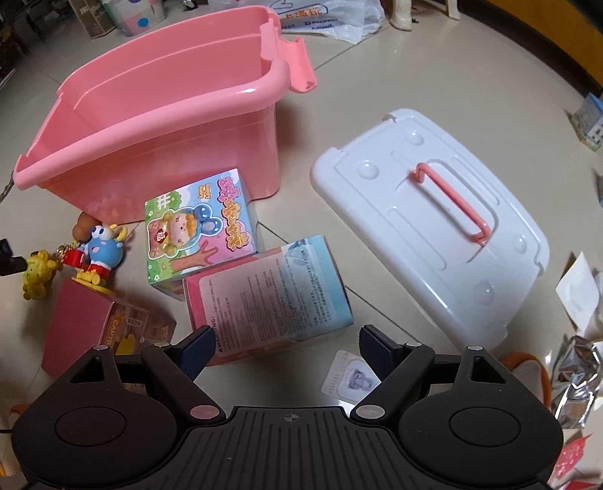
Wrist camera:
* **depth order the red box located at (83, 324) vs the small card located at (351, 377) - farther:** the small card
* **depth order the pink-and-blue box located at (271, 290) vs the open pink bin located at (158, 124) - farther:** the pink-and-blue box
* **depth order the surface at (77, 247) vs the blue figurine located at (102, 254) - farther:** the surface at (77, 247)
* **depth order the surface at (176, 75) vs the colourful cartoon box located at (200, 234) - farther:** the surface at (176, 75)
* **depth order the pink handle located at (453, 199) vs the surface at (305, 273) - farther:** the pink handle located at (453, 199)
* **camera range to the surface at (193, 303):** 19.7 centimetres
